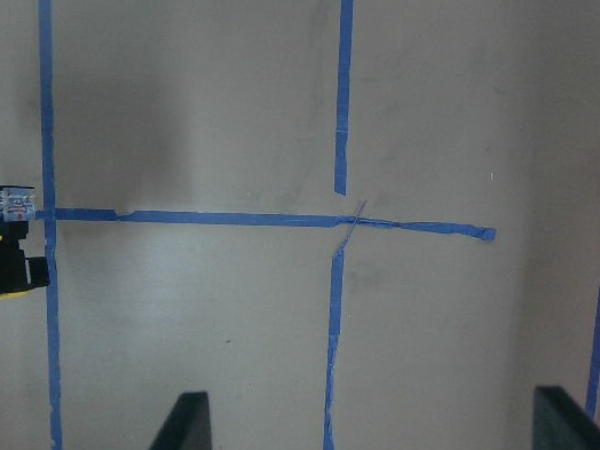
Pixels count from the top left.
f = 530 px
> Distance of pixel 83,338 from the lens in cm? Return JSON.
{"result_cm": 47.5}
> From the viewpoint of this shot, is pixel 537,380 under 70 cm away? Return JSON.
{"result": true}
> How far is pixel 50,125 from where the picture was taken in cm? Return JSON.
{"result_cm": 44.6}
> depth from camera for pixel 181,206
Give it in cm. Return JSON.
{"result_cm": 45.4}
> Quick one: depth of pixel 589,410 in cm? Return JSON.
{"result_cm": 47.4}
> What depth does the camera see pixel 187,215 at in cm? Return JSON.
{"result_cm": 45.5}
